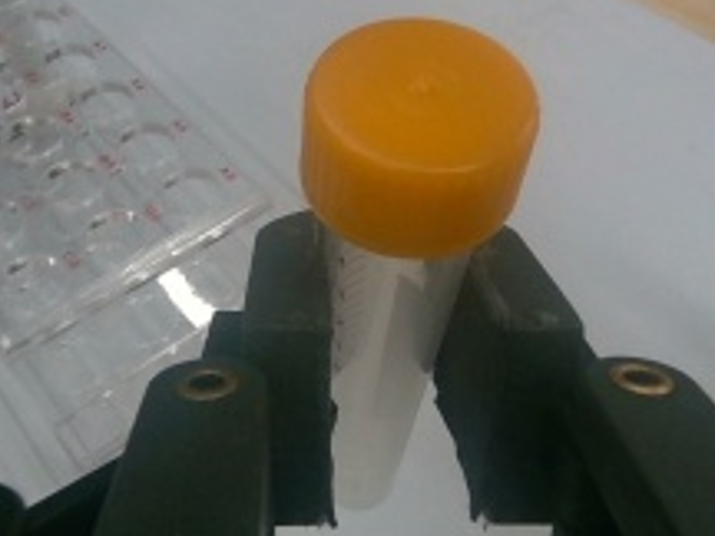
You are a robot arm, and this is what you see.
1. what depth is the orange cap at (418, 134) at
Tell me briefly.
Looks like 5.4cm.
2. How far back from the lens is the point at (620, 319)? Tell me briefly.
Somewhere near 26.0cm.
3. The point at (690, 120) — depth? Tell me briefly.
Estimated at 32.4cm.
